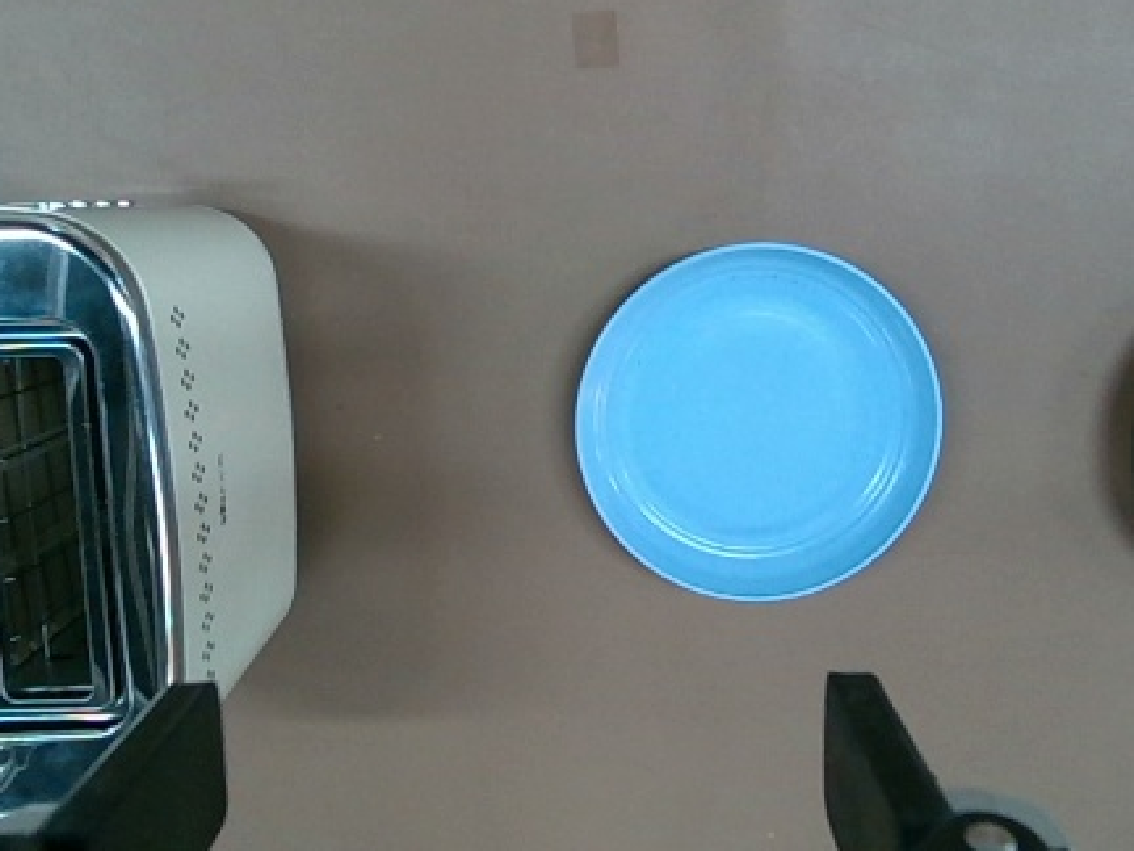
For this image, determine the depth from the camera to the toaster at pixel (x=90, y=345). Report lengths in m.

0.383 m.

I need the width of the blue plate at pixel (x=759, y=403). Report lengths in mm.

199 mm.

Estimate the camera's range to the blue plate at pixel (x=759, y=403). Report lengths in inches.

22.2 in.

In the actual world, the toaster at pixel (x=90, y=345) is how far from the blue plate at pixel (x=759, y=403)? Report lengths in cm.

33.6 cm.

